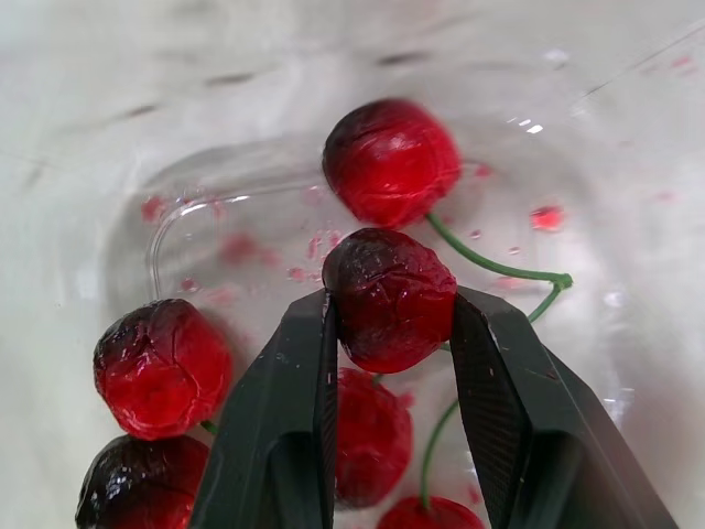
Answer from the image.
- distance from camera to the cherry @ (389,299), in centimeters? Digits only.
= 8.5
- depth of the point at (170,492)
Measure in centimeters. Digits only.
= 10.0
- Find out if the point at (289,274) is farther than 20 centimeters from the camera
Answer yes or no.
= No.
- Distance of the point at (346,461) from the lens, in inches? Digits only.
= 3.9
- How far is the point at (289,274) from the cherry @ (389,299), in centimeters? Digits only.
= 4.5
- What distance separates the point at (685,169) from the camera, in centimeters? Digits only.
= 11.3
